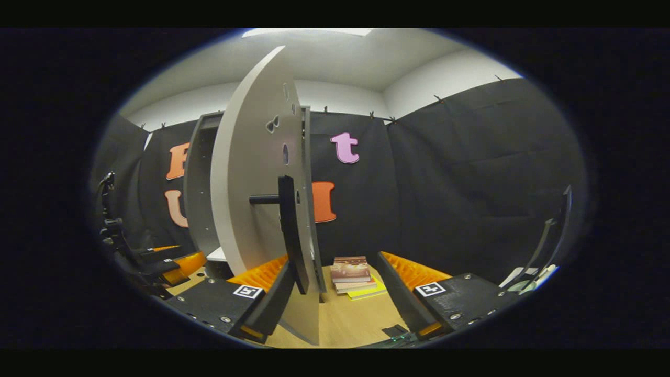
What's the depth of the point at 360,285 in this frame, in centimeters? The point at 360,285 is at a depth of 21.1 centimeters.
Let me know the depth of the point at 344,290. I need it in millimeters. The range from the camera to the point at 344,290 is 212 millimeters.
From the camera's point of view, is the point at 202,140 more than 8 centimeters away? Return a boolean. True
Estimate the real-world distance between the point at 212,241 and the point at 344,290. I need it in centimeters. The Euclidean distance from the point at 212,241 to the point at 344,290 measures 21.2 centimeters.
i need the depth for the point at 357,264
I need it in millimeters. The point at 357,264 lies at roughly 270 millimeters from the camera.
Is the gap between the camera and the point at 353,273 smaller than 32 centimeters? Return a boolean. True
